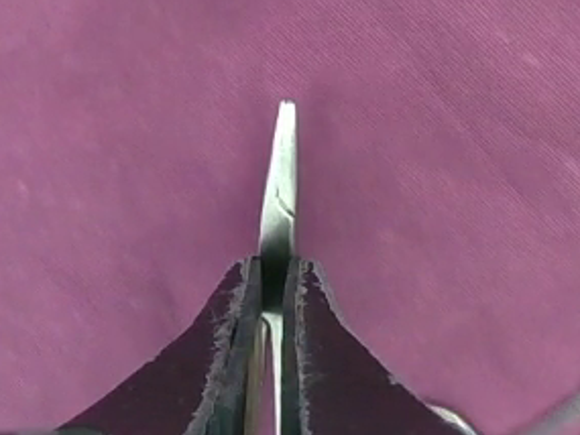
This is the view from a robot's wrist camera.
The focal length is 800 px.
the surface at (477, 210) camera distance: 6.2 inches
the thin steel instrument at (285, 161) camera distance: 6.1 inches
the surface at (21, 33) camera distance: 5.8 inches
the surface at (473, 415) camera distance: 6.9 inches
